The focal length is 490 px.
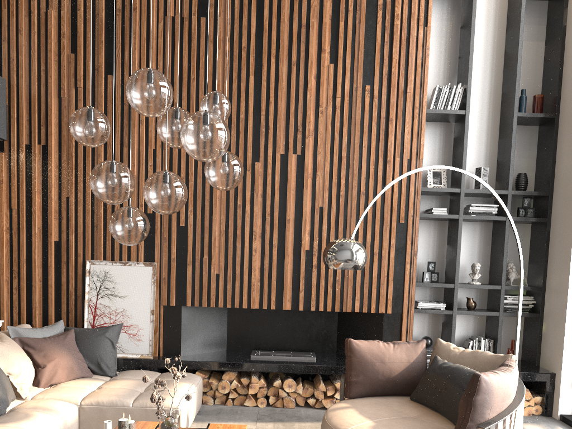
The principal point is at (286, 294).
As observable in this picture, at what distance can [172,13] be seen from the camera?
491 centimetres

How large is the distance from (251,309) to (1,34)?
3.79m

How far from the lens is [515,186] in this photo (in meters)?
5.42

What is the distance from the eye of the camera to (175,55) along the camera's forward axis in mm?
4934

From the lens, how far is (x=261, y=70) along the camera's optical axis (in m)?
4.98

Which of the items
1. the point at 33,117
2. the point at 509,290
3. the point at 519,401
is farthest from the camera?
the point at 509,290

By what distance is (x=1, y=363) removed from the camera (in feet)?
12.5

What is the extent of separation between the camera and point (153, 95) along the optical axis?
7.42ft

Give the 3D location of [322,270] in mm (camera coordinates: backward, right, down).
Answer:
(-5113, 383, -251)

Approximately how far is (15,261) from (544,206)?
223 inches

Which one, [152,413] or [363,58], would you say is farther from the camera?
[363,58]

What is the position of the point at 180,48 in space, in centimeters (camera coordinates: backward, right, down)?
(-495, -107, -249)

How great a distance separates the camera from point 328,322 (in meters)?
5.64

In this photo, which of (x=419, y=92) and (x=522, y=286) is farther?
(x=419, y=92)

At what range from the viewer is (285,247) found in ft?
16.7

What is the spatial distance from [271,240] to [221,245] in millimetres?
521

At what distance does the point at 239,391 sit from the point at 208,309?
98cm

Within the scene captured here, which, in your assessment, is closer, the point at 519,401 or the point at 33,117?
the point at 519,401

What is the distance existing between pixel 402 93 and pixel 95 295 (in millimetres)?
3781

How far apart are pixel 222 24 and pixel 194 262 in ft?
7.95

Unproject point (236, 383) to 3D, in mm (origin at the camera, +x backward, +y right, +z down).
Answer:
(-5054, -517, 924)

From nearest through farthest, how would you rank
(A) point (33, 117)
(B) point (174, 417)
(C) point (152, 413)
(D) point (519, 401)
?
(B) point (174, 417)
(D) point (519, 401)
(C) point (152, 413)
(A) point (33, 117)

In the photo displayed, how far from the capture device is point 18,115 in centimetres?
500
